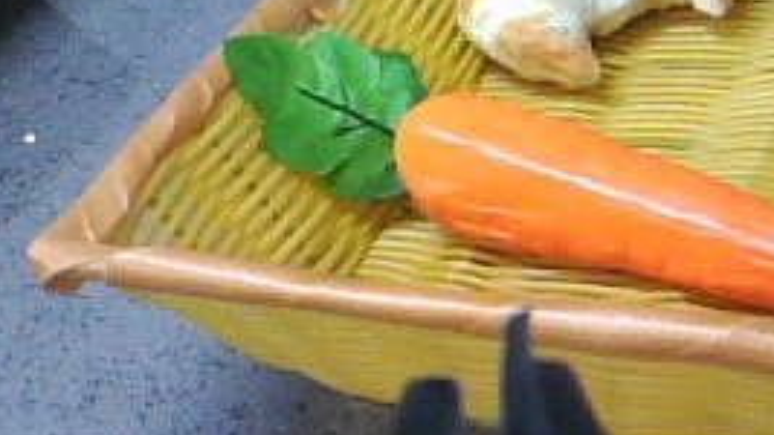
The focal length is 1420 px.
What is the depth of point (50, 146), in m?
0.506
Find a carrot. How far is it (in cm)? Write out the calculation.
Pixel: (523, 181)
Edge pixels: (616, 271), (649, 153)
Apparent span = √((649 - 616)² + (271 - 153)²) = 123 px
Real span ≈ 3.2 cm
Depth = focal length · real span / apparent span = 1420 · 3.2 / 123 = 36.9 cm
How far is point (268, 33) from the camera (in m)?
0.412
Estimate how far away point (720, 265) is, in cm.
35.6
